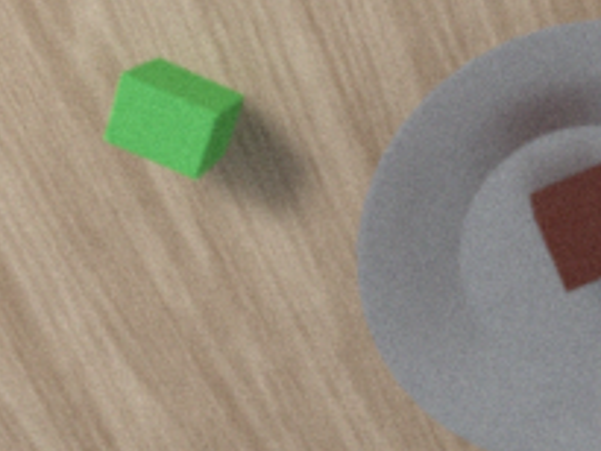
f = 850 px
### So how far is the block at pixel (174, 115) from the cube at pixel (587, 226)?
About 169 mm.

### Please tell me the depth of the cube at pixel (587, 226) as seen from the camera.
About 338 mm.

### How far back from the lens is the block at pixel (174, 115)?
About 352 mm.

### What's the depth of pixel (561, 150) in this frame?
About 366 mm.

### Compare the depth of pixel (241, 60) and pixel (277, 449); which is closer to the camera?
Pixel (241, 60).

